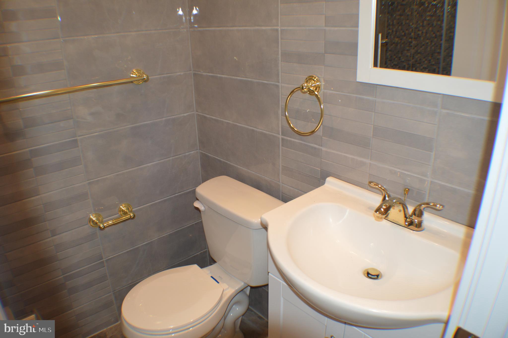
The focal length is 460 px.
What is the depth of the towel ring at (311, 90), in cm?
154.4
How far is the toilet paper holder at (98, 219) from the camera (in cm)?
199.9
